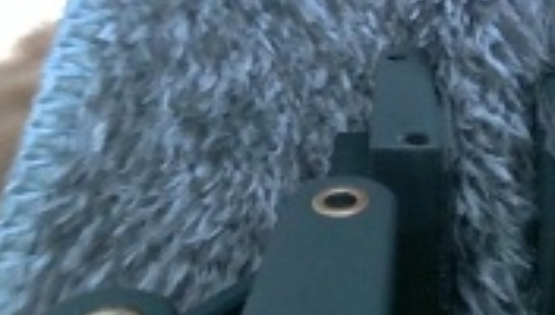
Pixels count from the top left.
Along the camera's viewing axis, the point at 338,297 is 6 centimeters out.
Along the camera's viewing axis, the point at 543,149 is 8 centimeters out.
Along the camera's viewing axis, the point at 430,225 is 8 centimeters out.
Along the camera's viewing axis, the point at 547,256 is 8 centimeters out.
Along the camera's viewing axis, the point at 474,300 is 9 centimeters out.
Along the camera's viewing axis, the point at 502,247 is 9 centimeters out.
